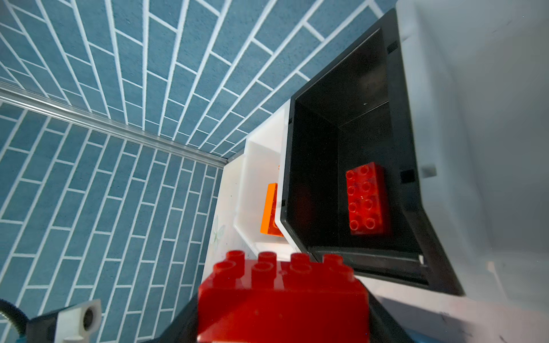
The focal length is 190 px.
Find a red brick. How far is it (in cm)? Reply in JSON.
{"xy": [282, 297], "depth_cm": 6.5}
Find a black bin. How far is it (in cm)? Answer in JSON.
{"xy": [309, 165], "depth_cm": 21.6}
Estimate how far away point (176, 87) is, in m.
0.385
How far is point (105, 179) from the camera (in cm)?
54.3
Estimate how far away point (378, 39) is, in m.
0.155
